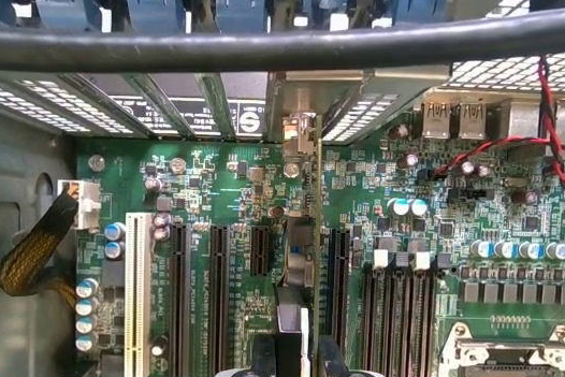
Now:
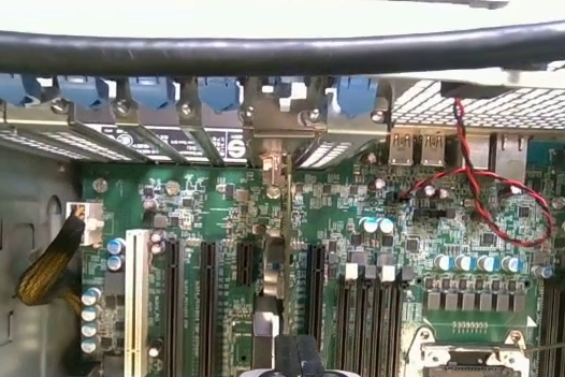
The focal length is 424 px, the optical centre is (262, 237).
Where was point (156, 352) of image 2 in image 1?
[159, 351]
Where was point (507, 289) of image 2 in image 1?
[552, 279]
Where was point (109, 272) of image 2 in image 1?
[106, 260]
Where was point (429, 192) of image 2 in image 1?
[467, 169]
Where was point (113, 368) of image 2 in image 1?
[112, 369]
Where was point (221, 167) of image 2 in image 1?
[233, 142]
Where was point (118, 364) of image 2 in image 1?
[118, 364]
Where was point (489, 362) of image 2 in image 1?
[532, 361]
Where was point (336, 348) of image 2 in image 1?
[362, 345]
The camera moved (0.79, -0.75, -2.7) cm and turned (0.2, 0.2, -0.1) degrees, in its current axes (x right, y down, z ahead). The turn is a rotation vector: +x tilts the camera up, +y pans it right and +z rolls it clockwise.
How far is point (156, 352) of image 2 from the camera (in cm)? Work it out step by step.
Same point in image 1: (159, 351)
Lens distortion: small
Corrected for the turn = (159, 351) rotated by (-0.2, -0.2, 0.1) degrees = (157, 353)
Disparity in x = 157 - 156 = 1 px, too small to triangulate
Depth ≈ 23.9 cm
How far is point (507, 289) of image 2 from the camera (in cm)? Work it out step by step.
Same point in image 1: (552, 279)
Lens distortion: small
Corrected for the turn = (552, 279) rotated by (-0.2, -0.2, 0.1) degrees = (550, 281)
Disparity in x = 550 - 507 = 43 px
Pixels from centre = 550 - 262 = 288 px
Depth = (focal length * move right - pixels from centre * move ahead) / disparity = (424 * 0.79 - 288 * (-2.7)) / 43 = (334.96 - (-777.6)) / 43 = 1112.56 / 43 = 25.9 cm
